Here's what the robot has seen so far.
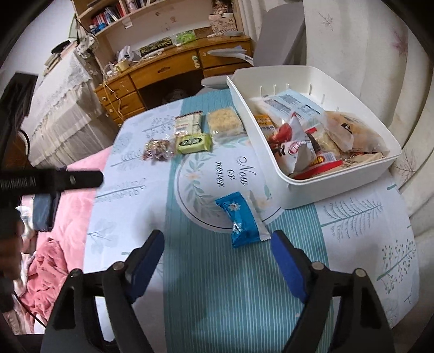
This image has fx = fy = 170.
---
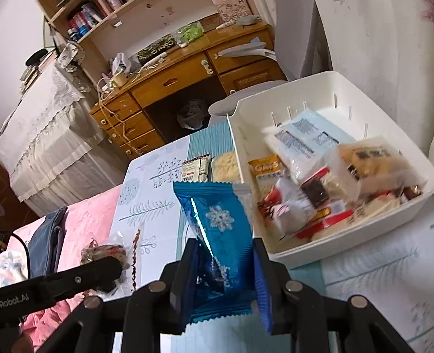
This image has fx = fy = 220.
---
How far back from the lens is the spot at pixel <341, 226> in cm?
22.4 cm
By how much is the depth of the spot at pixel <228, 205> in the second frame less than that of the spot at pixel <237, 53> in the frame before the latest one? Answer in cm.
61.8 cm
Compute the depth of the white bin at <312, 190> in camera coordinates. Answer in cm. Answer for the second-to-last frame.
15.8 cm
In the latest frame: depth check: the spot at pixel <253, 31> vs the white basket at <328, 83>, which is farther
the spot at pixel <253, 31>
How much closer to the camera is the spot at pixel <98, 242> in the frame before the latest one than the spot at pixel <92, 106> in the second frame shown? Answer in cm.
105.7 cm
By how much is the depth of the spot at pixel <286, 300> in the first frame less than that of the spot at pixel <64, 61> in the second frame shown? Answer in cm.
88.2 cm
